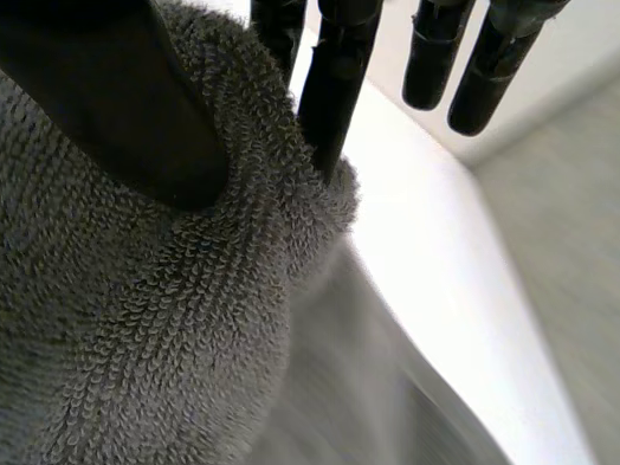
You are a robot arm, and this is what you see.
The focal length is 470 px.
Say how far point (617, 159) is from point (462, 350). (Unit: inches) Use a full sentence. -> The direct distance between point (617, 159) and point (462, 350) works out to 17.4 inches.
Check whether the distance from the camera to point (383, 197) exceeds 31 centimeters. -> Yes
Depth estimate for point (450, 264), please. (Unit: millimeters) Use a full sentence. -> The distance from the camera to point (450, 264) is 573 millimeters.
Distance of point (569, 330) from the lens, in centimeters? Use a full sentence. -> The range from the camera to point (569, 330) is 65.7 centimeters.
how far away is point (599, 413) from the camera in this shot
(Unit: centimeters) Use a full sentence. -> Point (599, 413) appears at a camera distance of 59.5 centimeters.
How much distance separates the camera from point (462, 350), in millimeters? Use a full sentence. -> The estimated depth of point (462, 350) from the camera is 475 millimeters.
